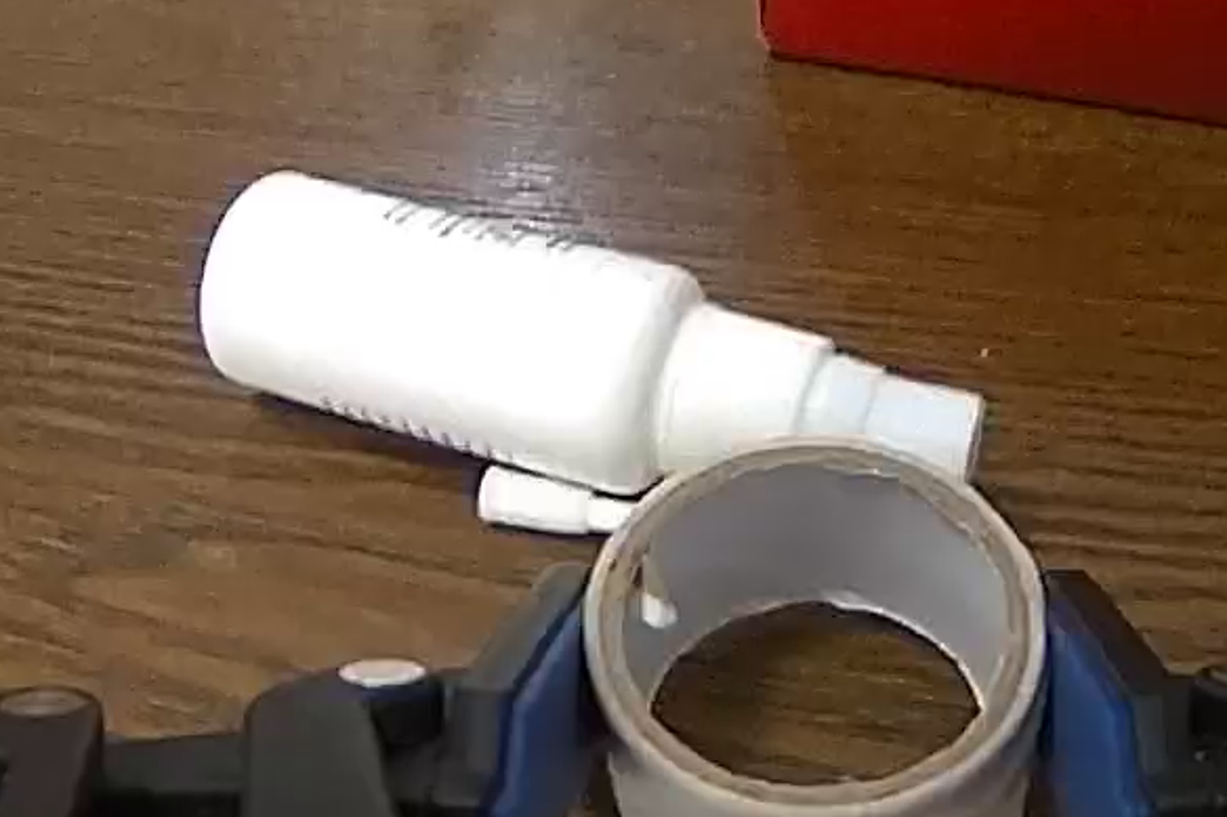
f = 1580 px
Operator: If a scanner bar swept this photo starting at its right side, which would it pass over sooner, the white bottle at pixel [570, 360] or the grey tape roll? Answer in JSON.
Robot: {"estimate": "the grey tape roll"}
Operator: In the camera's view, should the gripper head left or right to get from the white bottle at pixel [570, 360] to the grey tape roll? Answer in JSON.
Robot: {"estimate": "right"}
